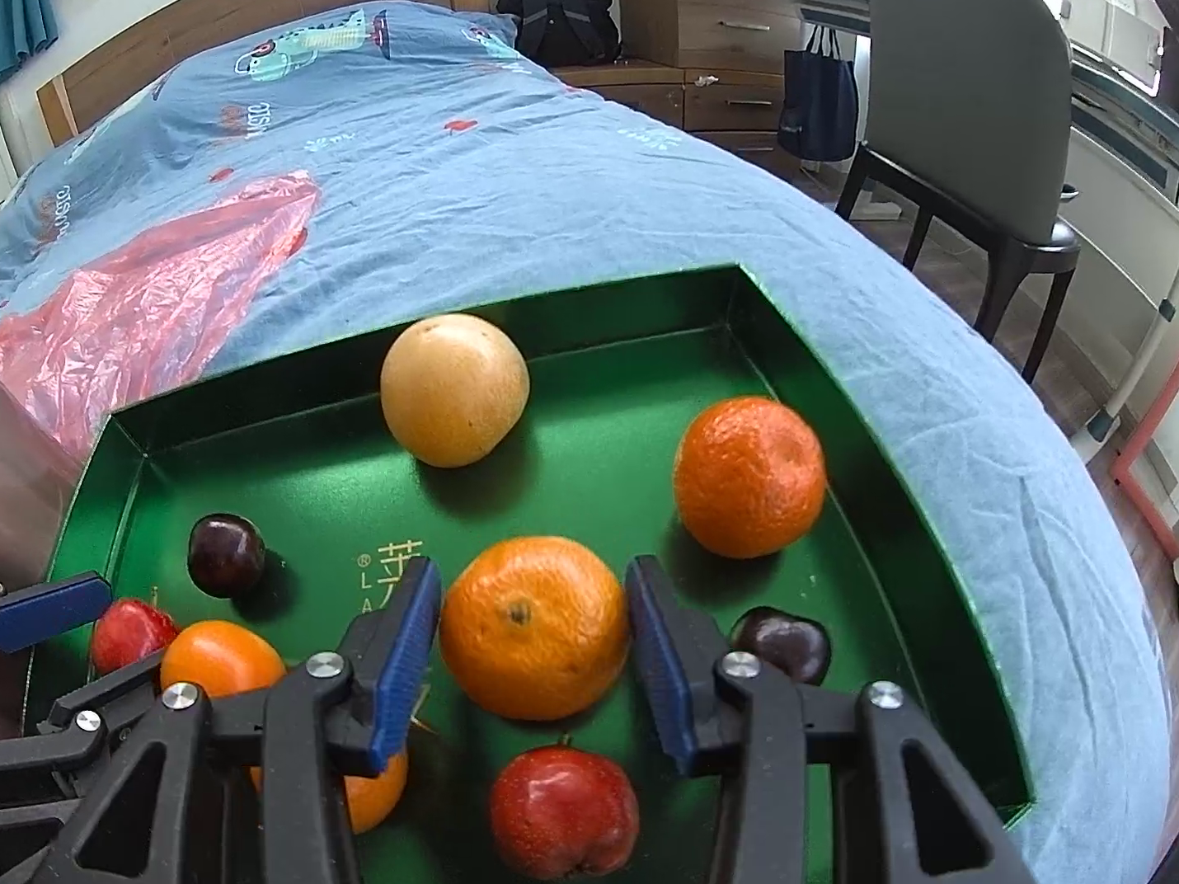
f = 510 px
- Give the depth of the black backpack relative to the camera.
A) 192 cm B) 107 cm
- B)
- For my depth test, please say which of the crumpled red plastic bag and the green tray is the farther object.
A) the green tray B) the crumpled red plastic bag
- B)
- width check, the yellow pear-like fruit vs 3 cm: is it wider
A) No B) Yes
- B)
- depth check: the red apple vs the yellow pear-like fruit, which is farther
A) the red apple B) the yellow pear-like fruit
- B)
